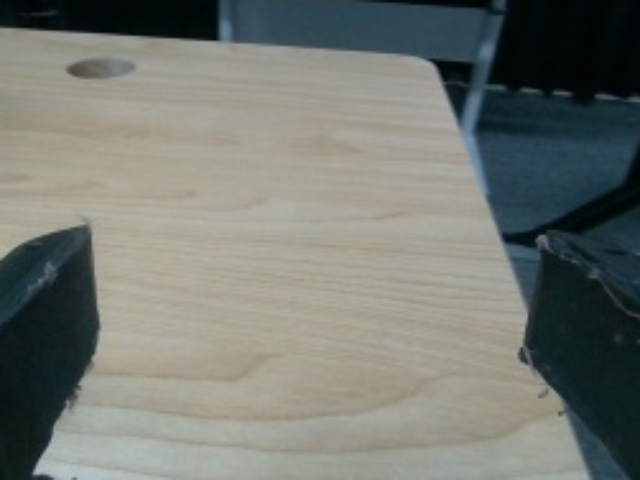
Prompt: Tell me which of the point at column 54, row 356 and the point at column 95, row 182 sits nearer to the lens.
(A) the point at column 95, row 182 (B) the point at column 54, row 356
Response: (B)

Prompt: Please tell me the depth of the point at column 348, row 136 as seen from the camera.
(A) 33.0 cm (B) 15.0 cm (C) 6.9 cm
Response: (A)

Prompt: Along the viewing direction, how far away is the point at column 439, row 202?
(A) 27.7 cm (B) 100.1 cm (C) 190.3 cm (D) 52.7 cm
Response: (A)

Prompt: Can you tell how far the point at column 116, row 328 is from the camera?
(A) 8.4 cm (B) 18.5 cm
Response: (B)

Prompt: i need the depth for the point at column 113, row 11
(A) 161.0 cm (B) 74.7 cm
Response: (A)

Prompt: In the actual world, the point at column 439, row 202 is how far from the point at column 54, row 356?
(A) 22.5 cm (B) 11.2 cm
Response: (A)

Prompt: How far does the point at column 218, row 95 lie from the point of view of this shot?
(A) 36.6 cm (B) 61.4 cm
Response: (A)

Prompt: Report the point-to-point distance between the point at column 348, row 136 and the point at column 113, row 11.
(A) 156.6 cm (B) 77.4 cm
Response: (A)

